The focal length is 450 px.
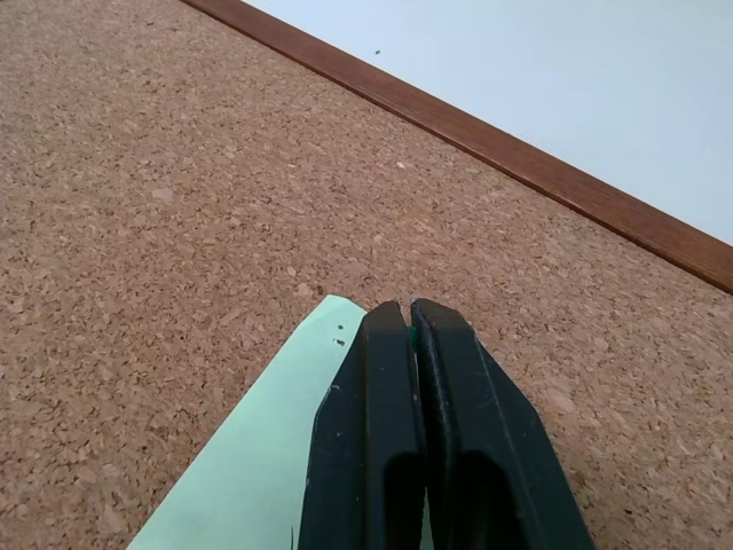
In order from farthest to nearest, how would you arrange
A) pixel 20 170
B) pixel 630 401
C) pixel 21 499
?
pixel 20 170, pixel 630 401, pixel 21 499

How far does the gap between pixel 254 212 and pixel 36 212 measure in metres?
0.060

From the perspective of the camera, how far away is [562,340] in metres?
0.113

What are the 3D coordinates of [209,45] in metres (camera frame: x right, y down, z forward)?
(-0.061, -0.093, 0.181)

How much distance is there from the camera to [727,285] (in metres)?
0.127

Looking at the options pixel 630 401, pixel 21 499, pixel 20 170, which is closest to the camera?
pixel 21 499

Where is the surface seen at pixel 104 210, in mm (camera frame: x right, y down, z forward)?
(-72, -18, 125)

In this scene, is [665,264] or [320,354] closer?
[320,354]

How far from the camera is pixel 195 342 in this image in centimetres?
10.4

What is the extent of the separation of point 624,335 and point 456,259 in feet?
0.156

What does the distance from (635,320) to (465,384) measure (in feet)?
0.254

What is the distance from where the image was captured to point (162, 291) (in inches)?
4.38

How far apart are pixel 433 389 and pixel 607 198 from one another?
109 millimetres

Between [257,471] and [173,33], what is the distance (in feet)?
0.583

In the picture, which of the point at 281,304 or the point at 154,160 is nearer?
the point at 281,304

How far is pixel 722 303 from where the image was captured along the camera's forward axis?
0.411 feet

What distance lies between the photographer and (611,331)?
4.58 inches

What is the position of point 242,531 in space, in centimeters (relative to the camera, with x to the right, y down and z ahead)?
(-2.2, 4.7, 8.2)

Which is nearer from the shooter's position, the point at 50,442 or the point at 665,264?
the point at 50,442

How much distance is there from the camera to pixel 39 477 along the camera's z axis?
0.279ft

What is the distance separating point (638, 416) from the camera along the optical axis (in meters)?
0.103

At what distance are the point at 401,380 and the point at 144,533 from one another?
5.6 centimetres

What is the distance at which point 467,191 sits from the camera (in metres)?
0.143
